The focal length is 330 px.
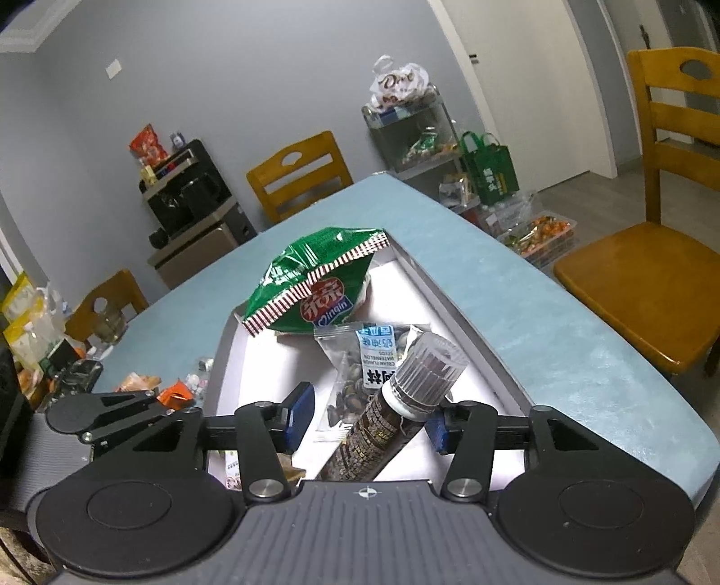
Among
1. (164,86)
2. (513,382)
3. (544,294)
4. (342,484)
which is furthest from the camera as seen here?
(164,86)

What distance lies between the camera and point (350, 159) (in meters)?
1.55

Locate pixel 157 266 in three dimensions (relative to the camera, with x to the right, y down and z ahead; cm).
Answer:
(-96.3, -17.6, 129.6)

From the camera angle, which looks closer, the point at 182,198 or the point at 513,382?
the point at 513,382

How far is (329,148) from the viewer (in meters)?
1.35

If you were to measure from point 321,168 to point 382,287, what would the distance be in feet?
4.08

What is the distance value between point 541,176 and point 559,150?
0.790ft

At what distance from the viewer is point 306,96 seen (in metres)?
1.36

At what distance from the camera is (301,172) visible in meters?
1.47

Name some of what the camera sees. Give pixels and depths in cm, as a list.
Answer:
- brown tube [383,431]: 10.3 cm

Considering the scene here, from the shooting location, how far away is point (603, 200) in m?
1.57

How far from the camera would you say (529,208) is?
5.104ft

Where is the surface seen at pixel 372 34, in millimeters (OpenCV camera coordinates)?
(14, -1303, 1227)

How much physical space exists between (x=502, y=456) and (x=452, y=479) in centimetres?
9.3

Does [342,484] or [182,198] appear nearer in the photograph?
[342,484]

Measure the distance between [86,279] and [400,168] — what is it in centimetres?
202.2

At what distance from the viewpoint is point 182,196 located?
135.6cm

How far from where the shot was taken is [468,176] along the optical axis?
154.0 centimetres
